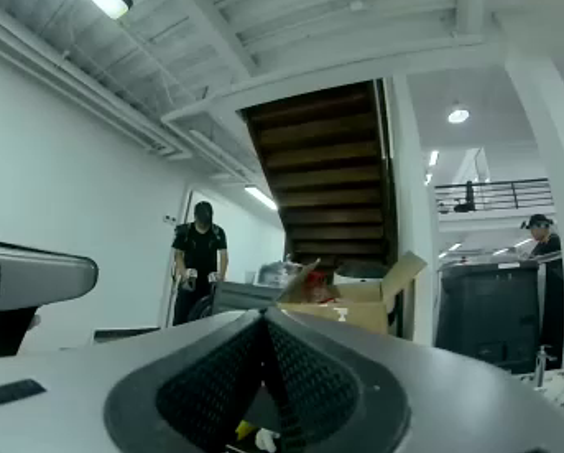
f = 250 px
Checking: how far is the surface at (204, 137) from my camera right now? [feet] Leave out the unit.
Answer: 8.1
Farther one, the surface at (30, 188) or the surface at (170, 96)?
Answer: surface at (170, 96)
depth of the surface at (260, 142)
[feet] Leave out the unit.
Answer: 8.0
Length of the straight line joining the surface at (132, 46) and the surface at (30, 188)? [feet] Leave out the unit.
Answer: 5.1
